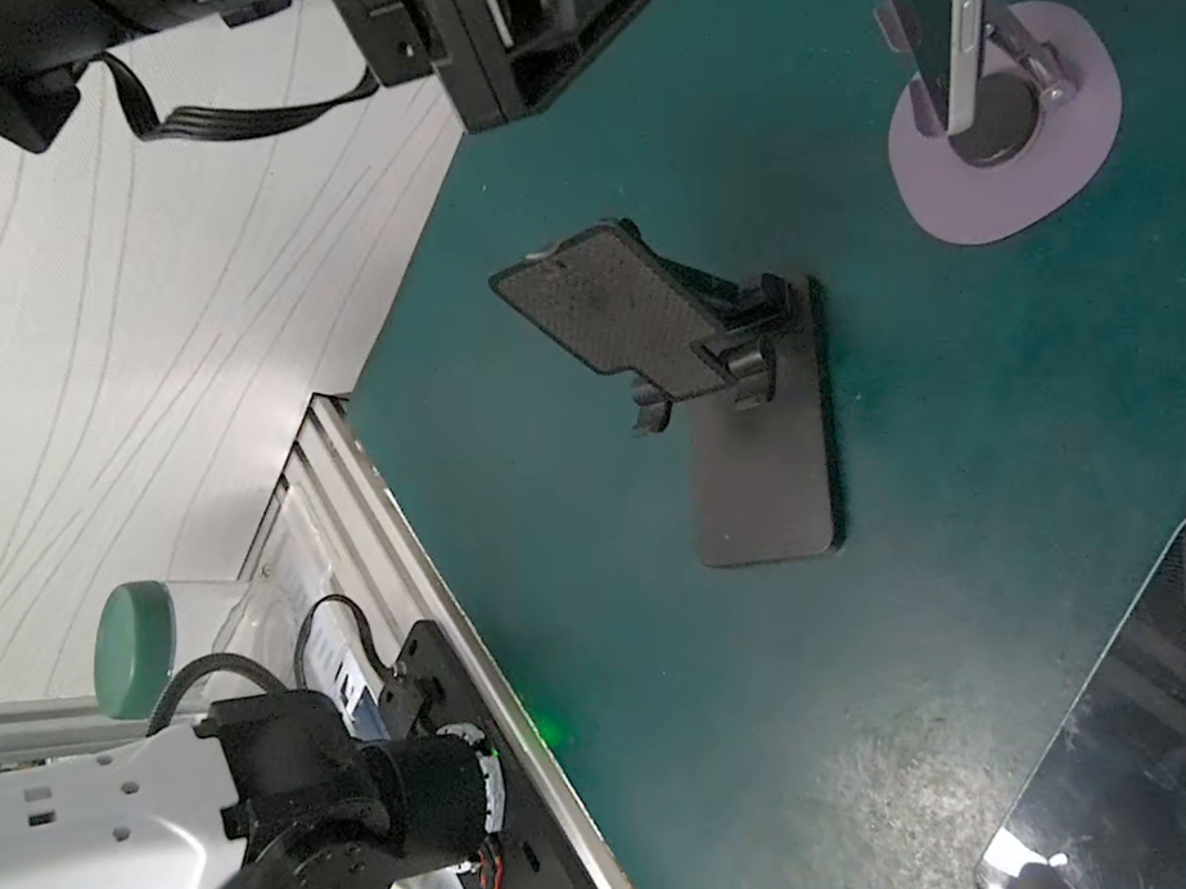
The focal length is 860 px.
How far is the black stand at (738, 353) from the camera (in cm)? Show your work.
Real span ≈ 9.3 cm
Opposite edges: (636, 432), (813, 296)
Span in the image = √((813 − 636)² + (432 − 296)²) = 223 px
Distance = focal length × real span ÷ span in the image = 860 × 9.3 ÷ 223 = 35.9 cm
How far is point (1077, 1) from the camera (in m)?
0.32
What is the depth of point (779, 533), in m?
0.36
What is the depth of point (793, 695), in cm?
35.6
